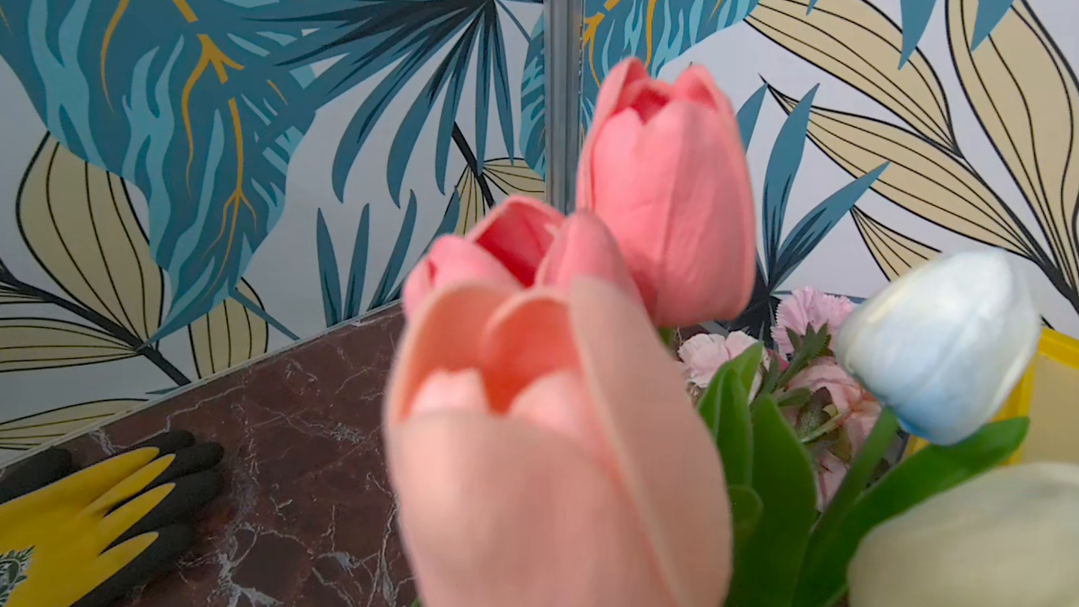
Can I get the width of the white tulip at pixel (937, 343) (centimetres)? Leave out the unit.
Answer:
3.9
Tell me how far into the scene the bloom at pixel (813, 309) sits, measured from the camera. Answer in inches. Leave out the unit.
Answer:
15.3
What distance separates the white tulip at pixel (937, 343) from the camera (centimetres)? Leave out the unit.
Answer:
11.4
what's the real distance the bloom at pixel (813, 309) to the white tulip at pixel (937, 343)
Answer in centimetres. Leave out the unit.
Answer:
28.3
